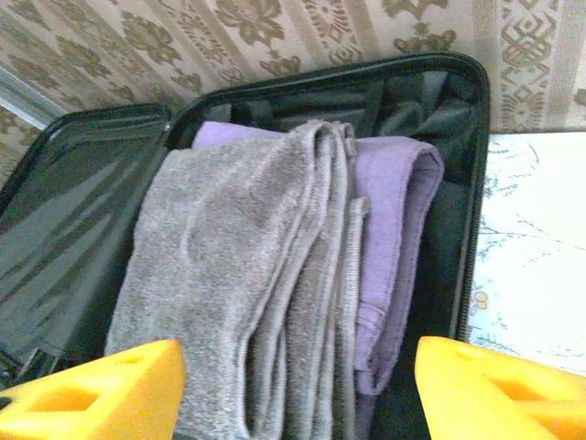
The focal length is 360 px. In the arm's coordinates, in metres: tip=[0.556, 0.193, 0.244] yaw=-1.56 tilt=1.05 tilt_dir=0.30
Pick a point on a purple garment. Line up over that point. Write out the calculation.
Purple garment: pixel (399, 170)
Spot straight below the gripper: (414, 399)
Error right in the image ~ 0.024 m (measured parallel to the ground, though from here the point appears left of the landing spot)
Error up in the image ~ 0.122 m
Image right, in the arm's axes = (cos(yaw), sin(yaw)) = (cos(-1.56), sin(-1.56)) = (0.011, -1.000)
Image up, in the arm's axes = (-sin(yaw), cos(yaw)) = (1.000, 0.011)
Move = error right * image right + error up * image up = 0.024 * (0.011, -1.000) + 0.122 * (1.000, 0.011) = (0.122, -0.023) m
New position = tip + move = (0.556, 0.193) + (0.122, -0.023) = (0.678, 0.170) m
Length of the move = sqrt(0.122**2 + (-0.023)**2) = 0.124 m
Already lined up (within 0.02 m)? 0.124 >= 0.02, so no
